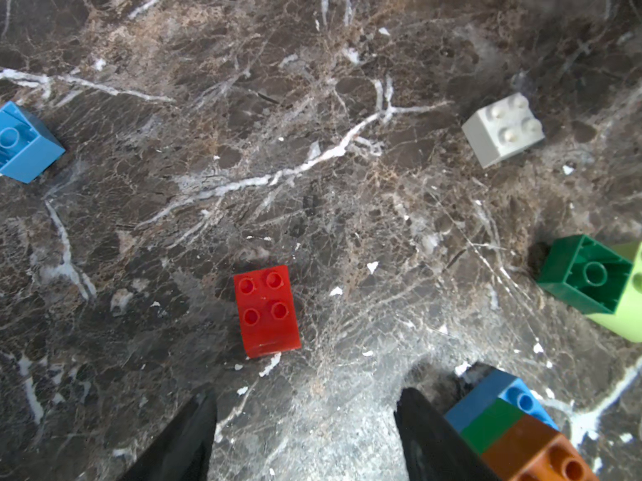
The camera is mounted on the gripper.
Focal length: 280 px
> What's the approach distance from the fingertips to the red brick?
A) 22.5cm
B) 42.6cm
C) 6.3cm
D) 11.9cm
C
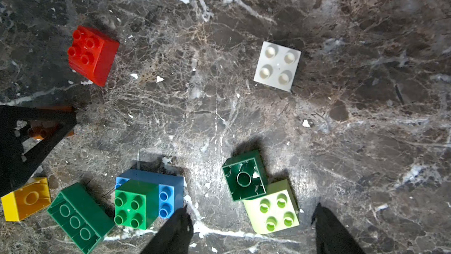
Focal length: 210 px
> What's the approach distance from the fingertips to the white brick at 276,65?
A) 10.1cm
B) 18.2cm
A
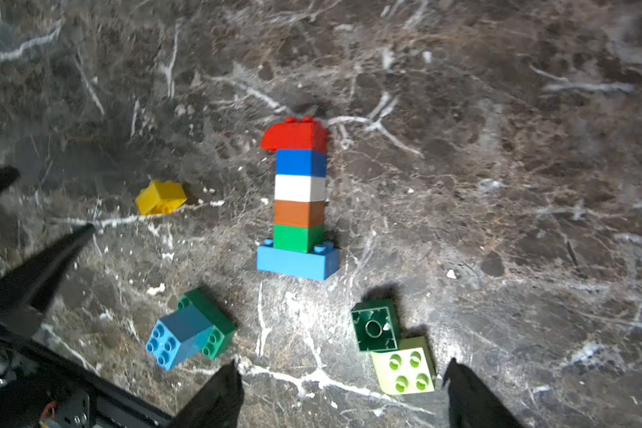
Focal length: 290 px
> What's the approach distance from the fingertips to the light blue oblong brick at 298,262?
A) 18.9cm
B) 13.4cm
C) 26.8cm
B
